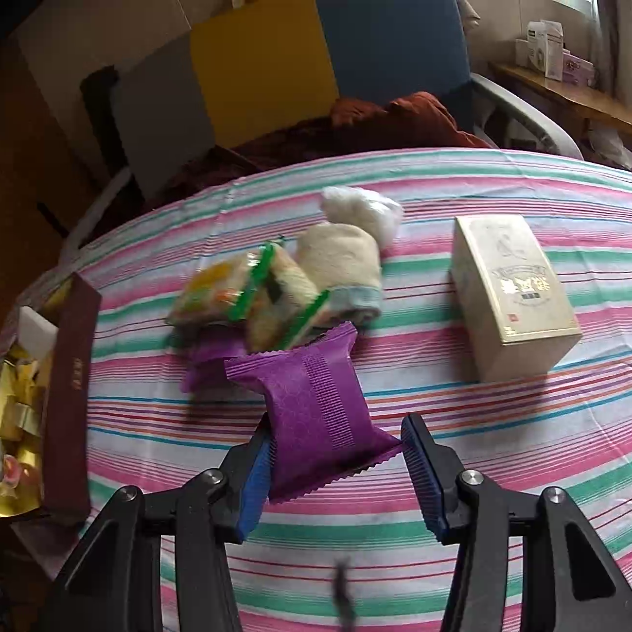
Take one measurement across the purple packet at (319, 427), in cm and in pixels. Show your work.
Physical span ≈ 5.1 cm
Endpoints: (293, 349), (337, 478)
Span in pixels = √((337 - 293)² + (478 - 349)²) = 136 px
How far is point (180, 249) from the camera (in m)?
0.292
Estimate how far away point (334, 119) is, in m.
0.478
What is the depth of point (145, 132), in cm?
64.0
